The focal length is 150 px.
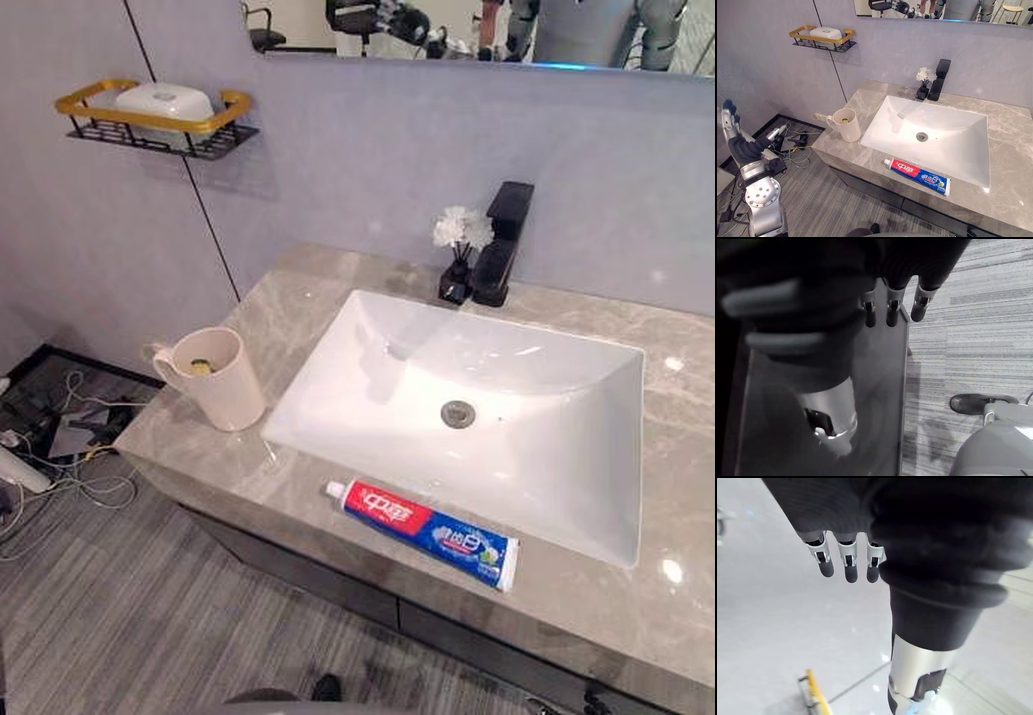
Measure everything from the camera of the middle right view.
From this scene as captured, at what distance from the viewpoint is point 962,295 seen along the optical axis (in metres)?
0.584

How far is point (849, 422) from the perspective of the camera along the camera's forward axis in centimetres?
11.6

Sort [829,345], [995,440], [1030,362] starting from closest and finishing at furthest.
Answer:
[829,345]
[995,440]
[1030,362]

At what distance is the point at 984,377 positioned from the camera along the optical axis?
505mm

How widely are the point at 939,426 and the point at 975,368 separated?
9.60 inches

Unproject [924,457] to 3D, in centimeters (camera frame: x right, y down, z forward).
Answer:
(19.4, 34.6, 53.8)

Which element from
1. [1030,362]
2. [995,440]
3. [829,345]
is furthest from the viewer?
[1030,362]

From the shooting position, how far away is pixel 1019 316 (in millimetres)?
490

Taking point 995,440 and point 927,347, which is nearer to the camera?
point 995,440

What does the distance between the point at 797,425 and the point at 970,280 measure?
0.747 m

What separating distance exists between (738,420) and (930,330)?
2.133 ft

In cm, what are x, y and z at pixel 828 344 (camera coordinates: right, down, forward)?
(-1.8, -0.8, 6.5)

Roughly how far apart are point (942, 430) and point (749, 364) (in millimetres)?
606

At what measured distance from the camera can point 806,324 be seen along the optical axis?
0.180ft

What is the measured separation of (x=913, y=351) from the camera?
631 millimetres

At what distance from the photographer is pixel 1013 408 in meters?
0.240

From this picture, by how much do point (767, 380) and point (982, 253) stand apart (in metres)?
0.828

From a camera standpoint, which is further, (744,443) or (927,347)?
(927,347)

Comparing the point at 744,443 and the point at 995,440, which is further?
the point at 995,440

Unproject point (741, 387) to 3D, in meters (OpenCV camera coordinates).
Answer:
(-0.061, 0.012, 0.070)

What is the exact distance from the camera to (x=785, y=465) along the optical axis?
0.304 ft

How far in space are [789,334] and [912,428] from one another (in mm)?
613

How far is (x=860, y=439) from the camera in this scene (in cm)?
18.0
